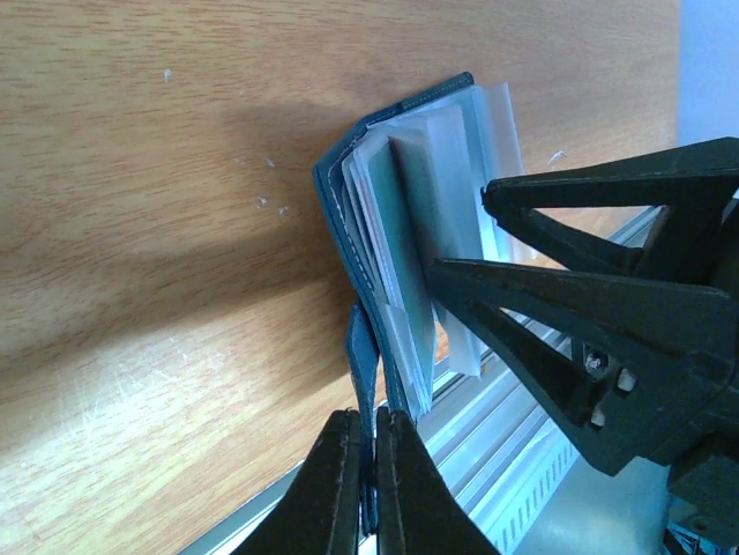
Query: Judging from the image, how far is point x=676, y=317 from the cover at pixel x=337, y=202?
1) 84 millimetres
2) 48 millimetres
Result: 1) 84 millimetres
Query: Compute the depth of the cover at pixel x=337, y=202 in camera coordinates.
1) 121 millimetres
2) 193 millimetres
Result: 1) 121 millimetres
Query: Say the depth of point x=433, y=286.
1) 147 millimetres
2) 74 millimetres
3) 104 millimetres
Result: 1) 147 millimetres
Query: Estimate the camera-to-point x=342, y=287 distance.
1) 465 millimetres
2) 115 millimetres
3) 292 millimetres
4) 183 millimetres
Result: 4) 183 millimetres
